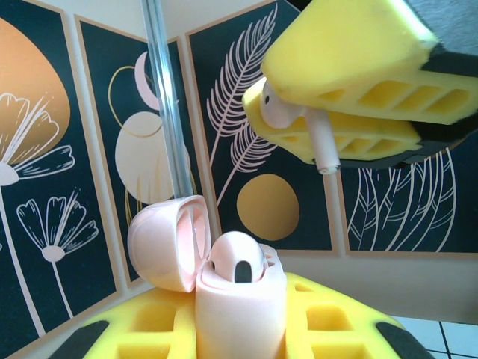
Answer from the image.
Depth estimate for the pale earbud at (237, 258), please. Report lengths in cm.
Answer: 6
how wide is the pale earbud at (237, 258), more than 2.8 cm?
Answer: No.
